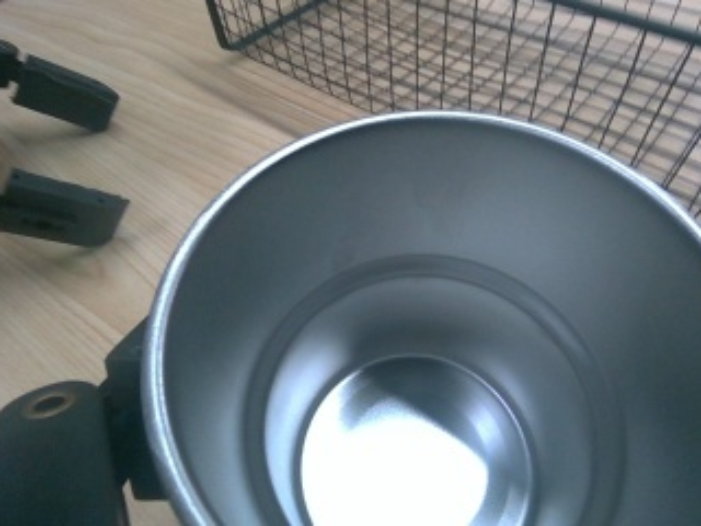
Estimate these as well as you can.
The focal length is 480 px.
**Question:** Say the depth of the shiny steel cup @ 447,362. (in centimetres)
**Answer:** 12.0 cm

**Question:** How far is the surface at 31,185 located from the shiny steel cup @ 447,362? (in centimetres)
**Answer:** 15.8 cm

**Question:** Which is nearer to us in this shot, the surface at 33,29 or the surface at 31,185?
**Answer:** the surface at 31,185

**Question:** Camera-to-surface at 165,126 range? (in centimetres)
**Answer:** 25.9 cm

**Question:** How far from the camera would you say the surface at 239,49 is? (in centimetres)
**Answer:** 29.1 cm

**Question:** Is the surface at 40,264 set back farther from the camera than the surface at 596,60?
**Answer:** no

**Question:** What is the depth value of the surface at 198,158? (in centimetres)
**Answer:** 23.8 cm

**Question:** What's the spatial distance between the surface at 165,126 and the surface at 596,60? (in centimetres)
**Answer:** 23.8 cm

